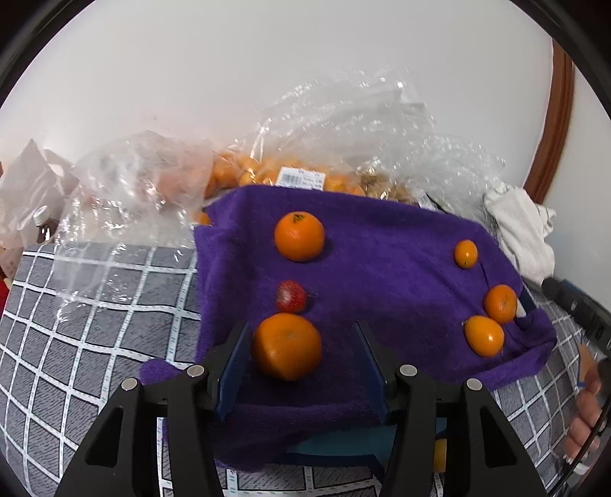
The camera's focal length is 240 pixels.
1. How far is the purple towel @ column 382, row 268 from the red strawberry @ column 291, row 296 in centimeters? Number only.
10.4
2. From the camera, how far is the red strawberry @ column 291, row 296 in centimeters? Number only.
15.3
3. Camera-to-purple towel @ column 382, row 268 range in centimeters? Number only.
21.3
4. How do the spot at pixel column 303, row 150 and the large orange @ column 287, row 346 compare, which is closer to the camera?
large orange @ column 287, row 346
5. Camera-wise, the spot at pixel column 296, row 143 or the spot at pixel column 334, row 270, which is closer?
spot at pixel column 334, row 270
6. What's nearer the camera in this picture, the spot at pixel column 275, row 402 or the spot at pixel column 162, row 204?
spot at pixel column 275, row 402
